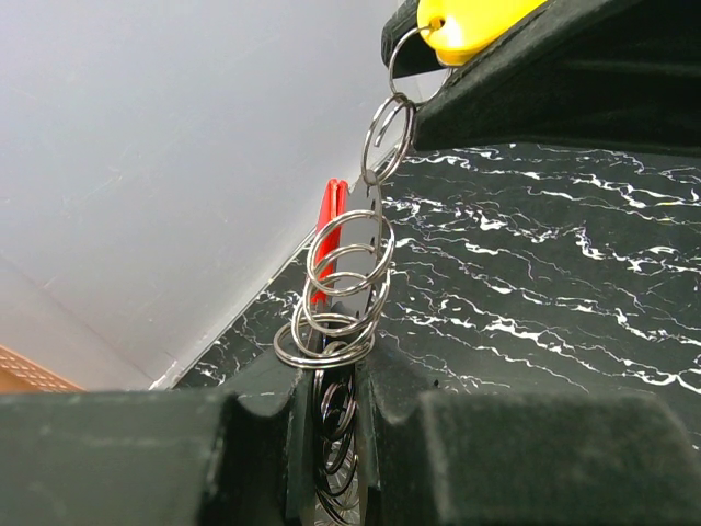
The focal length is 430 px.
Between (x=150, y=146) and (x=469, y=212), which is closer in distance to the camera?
(x=150, y=146)

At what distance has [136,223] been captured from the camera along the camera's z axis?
61.1 cm

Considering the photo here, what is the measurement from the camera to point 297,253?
78.6cm

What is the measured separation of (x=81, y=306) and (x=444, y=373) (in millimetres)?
493

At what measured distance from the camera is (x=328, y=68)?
0.769 meters

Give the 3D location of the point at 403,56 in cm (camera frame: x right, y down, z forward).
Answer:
(1.7, -5.8, 11.8)

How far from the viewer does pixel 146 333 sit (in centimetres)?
65.7

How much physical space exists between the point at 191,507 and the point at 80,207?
628 mm

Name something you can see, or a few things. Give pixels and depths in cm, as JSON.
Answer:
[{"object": "thin red key", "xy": [331, 214], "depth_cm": 15.2}]

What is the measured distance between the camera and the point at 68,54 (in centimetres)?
51.0

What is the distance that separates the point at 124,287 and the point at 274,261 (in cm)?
25.6

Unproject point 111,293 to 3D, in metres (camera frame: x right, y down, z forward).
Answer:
(-0.331, 0.039, 0.610)

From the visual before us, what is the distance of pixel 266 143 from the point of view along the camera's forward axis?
0.725m

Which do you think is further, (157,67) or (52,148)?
(157,67)

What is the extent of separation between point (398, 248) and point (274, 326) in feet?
0.769

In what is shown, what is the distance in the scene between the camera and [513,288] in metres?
0.565

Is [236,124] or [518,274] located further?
[236,124]

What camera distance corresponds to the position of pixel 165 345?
68.4cm
